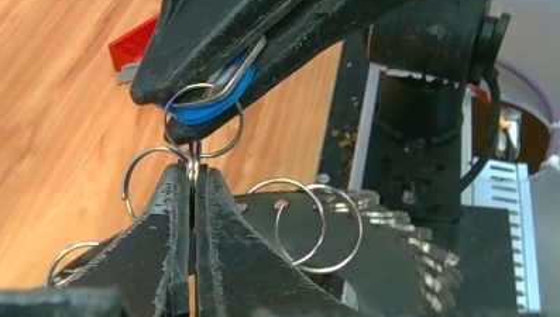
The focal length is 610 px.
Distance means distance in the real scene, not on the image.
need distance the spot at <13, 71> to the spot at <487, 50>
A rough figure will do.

0.44 metres

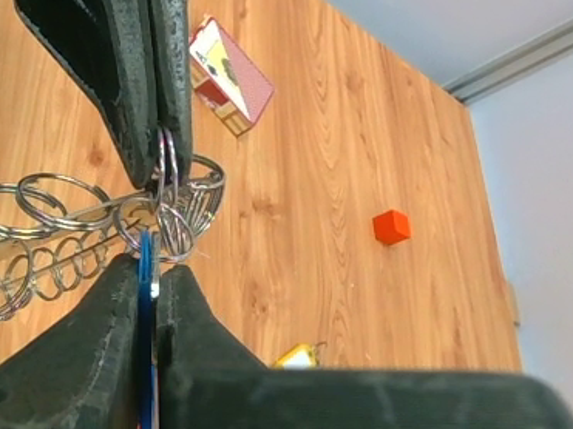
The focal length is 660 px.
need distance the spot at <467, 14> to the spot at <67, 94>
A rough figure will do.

0.62 metres

